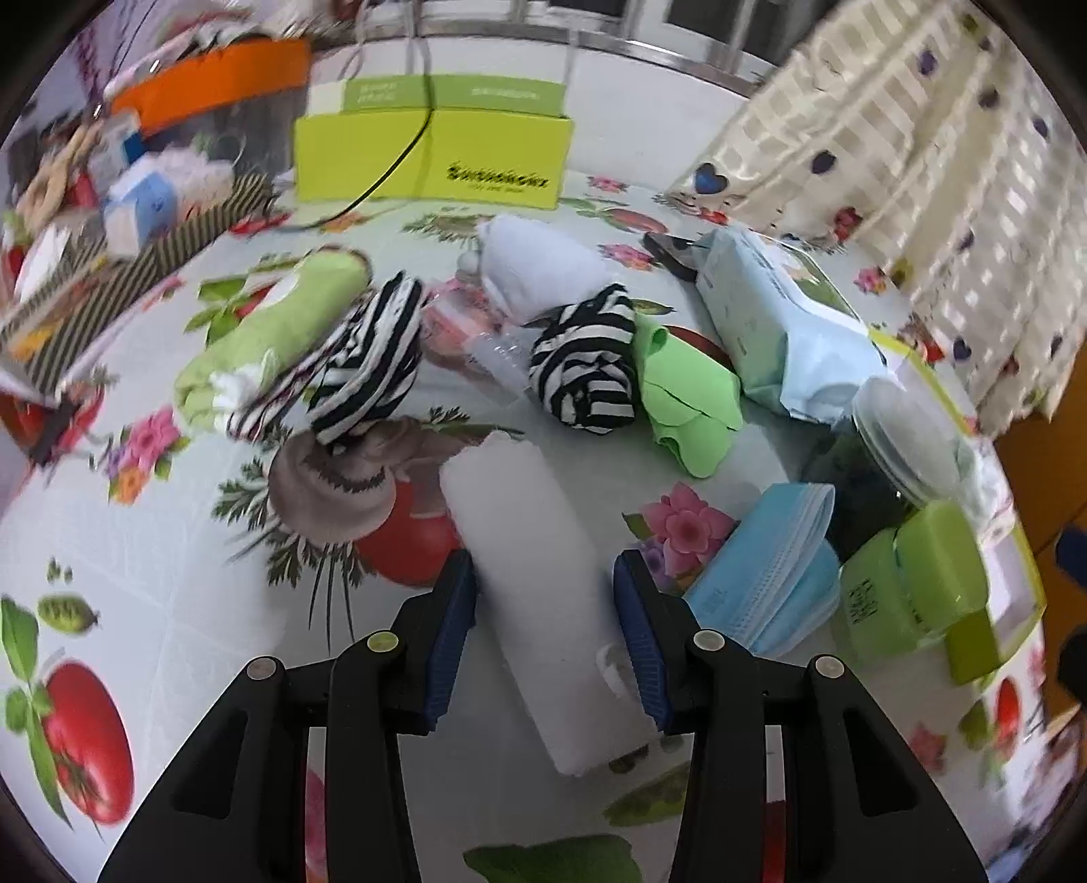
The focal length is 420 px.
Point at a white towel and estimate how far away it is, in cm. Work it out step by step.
Position in the image: (545, 583)
Edges: (492, 626), (606, 570)
Size in the image = √((606 - 492)² + (626 - 570)²) = 127 px
Actual size ≈ 3.6 cm
Distance from the camera = focal length · actual size / size in the image = 420 · 3.6 / 127 = 11.9 cm
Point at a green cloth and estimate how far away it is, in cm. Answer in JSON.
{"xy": [239, 366], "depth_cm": 12.5}
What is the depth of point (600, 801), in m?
0.088
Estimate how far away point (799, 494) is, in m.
0.128
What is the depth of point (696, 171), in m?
0.434
